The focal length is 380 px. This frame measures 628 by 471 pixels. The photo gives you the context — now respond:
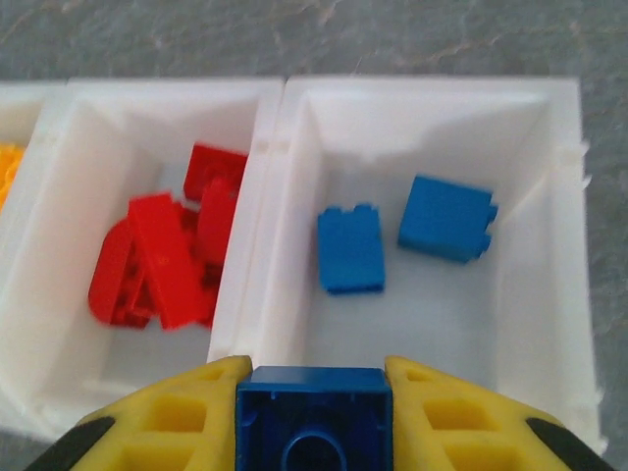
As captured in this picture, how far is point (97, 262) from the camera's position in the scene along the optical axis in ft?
0.709

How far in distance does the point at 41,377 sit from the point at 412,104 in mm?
220

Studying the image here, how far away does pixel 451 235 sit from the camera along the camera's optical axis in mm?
185

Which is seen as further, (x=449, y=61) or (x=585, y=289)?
(x=449, y=61)

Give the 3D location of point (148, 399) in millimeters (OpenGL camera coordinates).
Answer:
(-31, -31, -69)

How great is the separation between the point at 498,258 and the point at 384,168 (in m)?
0.080

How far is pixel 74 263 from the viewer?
0.660ft

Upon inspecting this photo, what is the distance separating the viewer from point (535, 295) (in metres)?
0.149

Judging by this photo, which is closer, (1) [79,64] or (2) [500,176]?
(2) [500,176]

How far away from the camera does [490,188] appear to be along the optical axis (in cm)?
21.7

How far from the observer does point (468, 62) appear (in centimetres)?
25.1

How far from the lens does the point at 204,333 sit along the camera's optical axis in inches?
8.85

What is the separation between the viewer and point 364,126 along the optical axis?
7.23 inches

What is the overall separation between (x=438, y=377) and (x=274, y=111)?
0.131 m

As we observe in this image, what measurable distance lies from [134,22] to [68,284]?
241 mm

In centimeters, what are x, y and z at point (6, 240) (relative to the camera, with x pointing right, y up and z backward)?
(-14.6, -0.4, -17.8)

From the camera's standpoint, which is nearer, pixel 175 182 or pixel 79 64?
pixel 175 182
